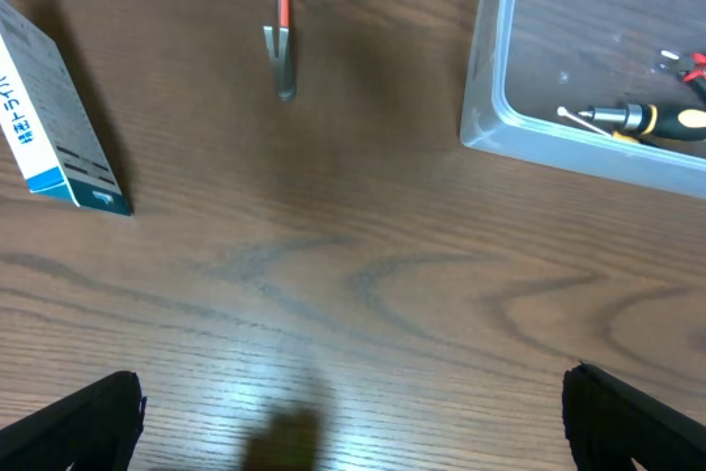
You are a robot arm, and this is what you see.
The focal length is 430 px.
finger-to-small blue-and-white cardboard box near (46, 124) gap	26.2cm.
